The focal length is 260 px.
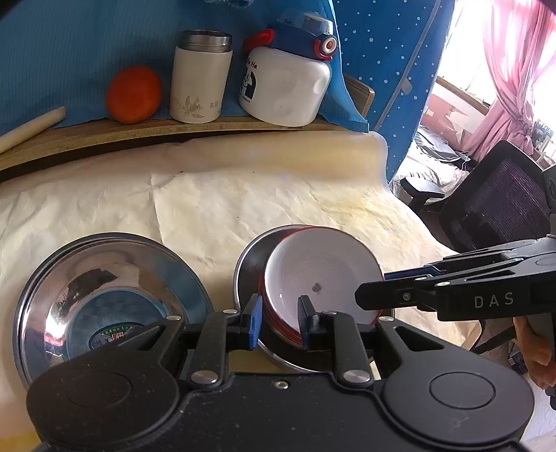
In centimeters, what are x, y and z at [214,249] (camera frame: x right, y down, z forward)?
(-6.2, 0.9, 24.1)

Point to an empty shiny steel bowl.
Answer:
[104, 278]

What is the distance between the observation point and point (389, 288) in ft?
0.489

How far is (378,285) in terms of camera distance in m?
0.154

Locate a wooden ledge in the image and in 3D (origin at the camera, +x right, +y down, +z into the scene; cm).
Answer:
[174, 129], at (-12.3, -12.9, 26.6)

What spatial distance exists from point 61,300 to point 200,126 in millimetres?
239

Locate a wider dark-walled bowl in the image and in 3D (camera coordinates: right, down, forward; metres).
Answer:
(250,264), at (-0.020, 0.017, 0.179)

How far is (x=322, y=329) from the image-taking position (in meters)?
0.104

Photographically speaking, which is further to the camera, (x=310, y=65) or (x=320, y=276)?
(x=310, y=65)

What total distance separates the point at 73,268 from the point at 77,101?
224 millimetres

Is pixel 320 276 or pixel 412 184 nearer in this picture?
pixel 320 276

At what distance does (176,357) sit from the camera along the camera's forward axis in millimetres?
75

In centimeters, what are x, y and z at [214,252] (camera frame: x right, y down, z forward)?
(-6.1, 1.1, 23.9)

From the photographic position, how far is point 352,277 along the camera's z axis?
0.186 metres

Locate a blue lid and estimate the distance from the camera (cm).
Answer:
(295, 41), 23.2 cm

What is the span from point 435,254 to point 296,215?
0.686 feet

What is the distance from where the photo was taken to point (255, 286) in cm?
17.1

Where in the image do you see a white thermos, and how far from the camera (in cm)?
[202, 77], 23.0 cm

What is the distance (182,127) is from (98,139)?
0.334ft

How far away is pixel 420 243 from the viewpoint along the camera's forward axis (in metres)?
0.332

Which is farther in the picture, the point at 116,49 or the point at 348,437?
the point at 116,49

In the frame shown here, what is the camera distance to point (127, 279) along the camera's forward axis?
18.2 centimetres

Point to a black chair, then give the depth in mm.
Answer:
(493, 202), 664 mm
